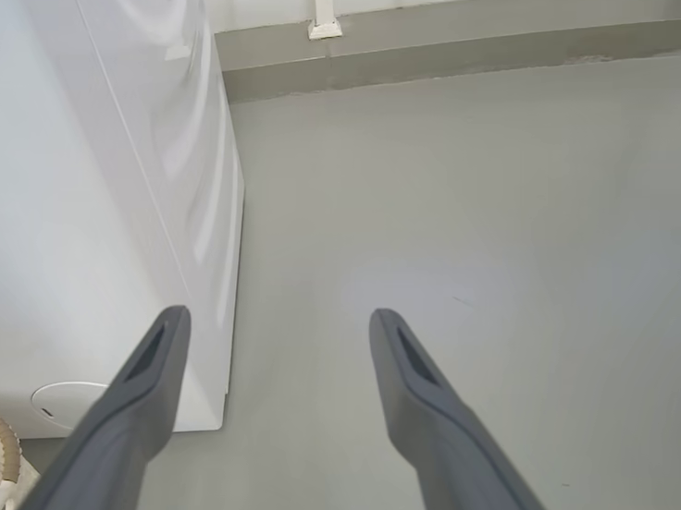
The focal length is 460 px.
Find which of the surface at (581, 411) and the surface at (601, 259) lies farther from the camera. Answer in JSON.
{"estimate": "surface at (601, 259)"}
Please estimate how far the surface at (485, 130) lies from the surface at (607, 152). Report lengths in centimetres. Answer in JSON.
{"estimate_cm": 16.9}
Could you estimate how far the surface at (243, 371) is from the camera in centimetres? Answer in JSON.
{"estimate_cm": 47.3}
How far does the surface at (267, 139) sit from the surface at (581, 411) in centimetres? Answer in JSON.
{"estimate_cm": 59.5}
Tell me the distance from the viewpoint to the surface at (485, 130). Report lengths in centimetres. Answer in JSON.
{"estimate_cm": 75.9}
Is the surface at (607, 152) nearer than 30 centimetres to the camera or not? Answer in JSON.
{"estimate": false}
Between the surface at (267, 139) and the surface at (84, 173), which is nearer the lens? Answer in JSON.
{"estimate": "surface at (84, 173)"}
